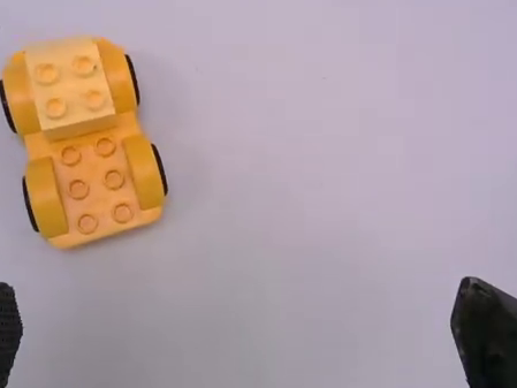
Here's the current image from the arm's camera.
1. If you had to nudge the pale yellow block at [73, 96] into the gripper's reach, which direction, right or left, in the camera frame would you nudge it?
Right.
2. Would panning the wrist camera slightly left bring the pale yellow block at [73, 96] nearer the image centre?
Yes.
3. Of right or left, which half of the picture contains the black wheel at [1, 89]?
Left.
